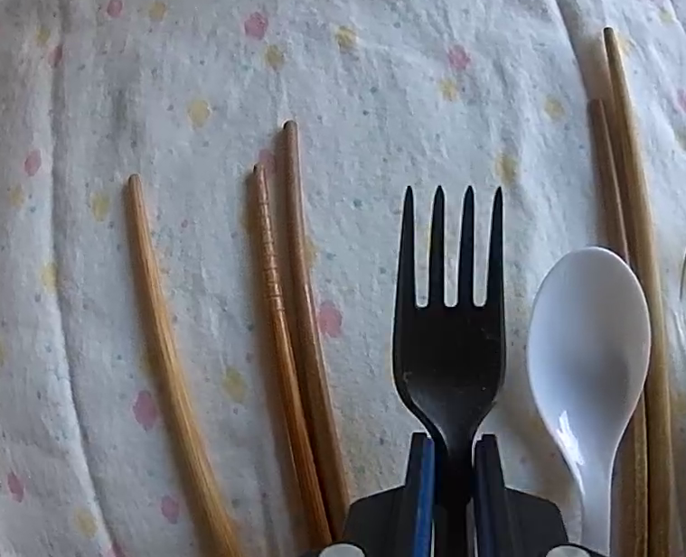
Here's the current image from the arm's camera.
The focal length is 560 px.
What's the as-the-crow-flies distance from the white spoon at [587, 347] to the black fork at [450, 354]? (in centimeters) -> Approximately 4.8 cm
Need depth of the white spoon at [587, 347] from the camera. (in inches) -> Approximately 5.7 in
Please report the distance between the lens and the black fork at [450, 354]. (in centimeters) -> Approximately 12.3 cm
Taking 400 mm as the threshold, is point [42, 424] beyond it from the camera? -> No
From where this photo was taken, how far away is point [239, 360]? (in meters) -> Approximately 0.157 m
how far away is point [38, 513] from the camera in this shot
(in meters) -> Approximately 0.152 m
